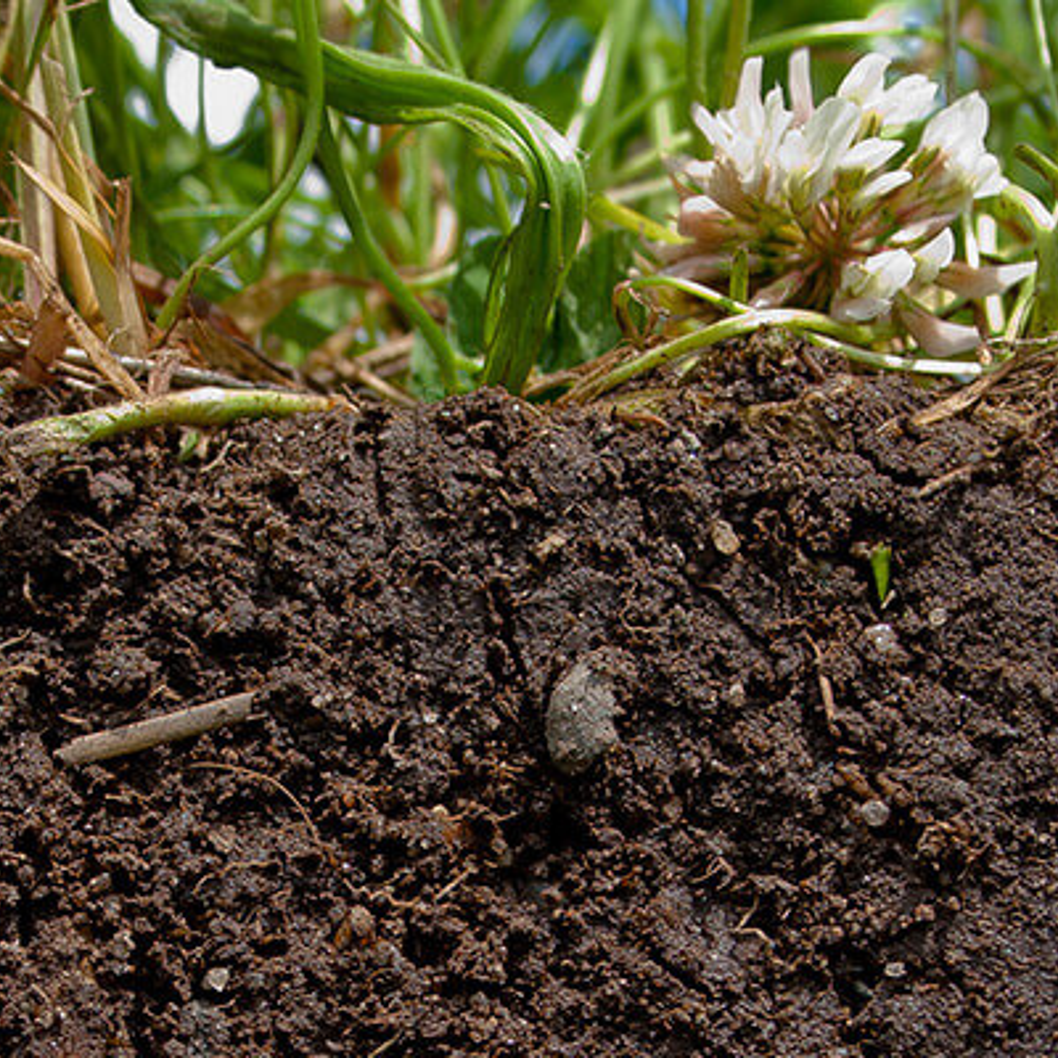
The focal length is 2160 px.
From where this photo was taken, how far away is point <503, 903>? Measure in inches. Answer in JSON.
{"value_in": 5}
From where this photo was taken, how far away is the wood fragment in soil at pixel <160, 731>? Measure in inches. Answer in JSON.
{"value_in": 5}
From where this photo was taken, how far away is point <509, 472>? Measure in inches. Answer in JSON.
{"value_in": 5}
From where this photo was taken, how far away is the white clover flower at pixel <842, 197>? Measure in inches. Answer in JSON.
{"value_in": 5}
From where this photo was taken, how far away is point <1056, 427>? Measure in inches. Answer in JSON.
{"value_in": 5}
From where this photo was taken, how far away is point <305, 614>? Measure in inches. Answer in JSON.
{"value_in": 5}
